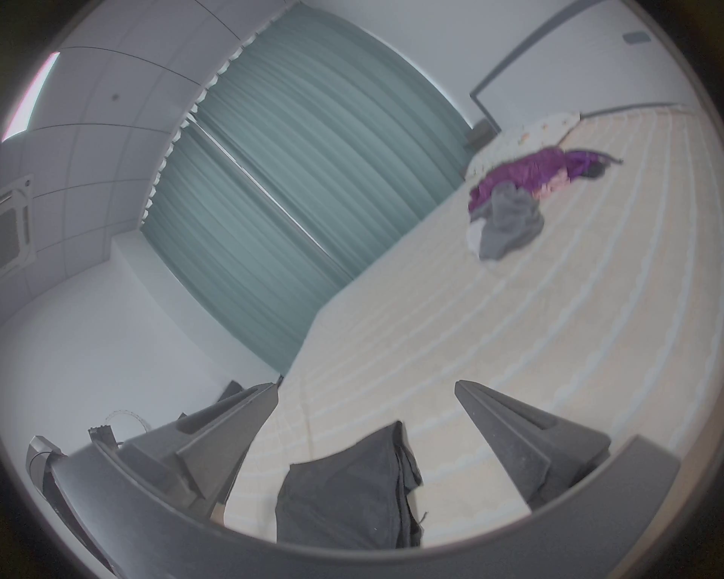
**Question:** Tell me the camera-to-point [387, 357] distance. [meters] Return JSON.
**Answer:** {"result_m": 0.47}

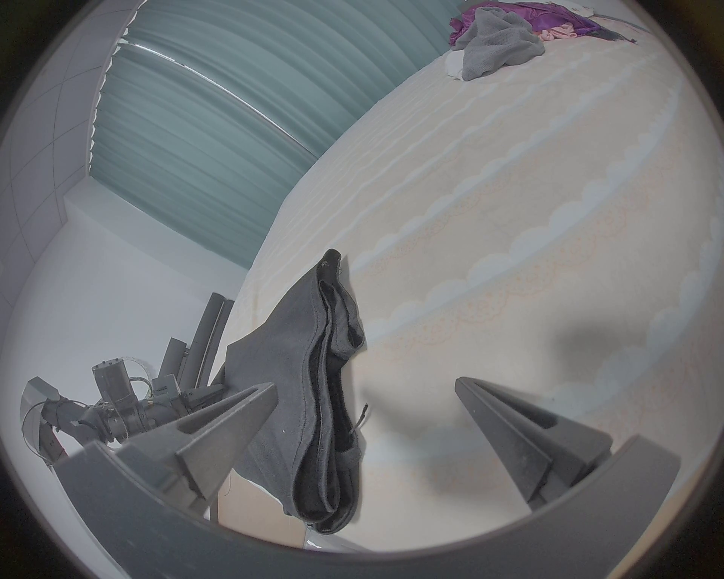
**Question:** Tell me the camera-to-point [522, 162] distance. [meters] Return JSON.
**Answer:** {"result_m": 0.10}

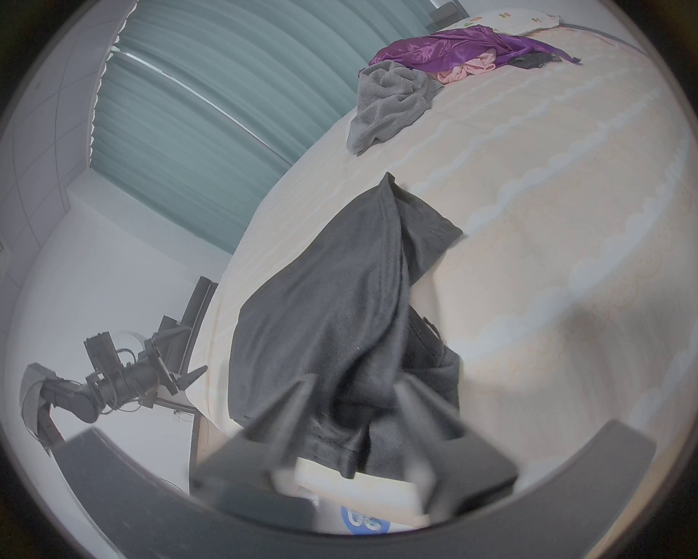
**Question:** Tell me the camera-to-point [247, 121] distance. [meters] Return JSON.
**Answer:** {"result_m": 1.10}

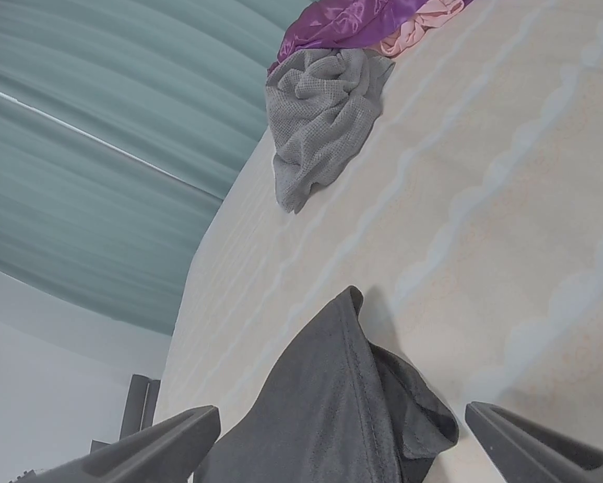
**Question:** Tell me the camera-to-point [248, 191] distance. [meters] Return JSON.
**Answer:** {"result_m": 0.81}

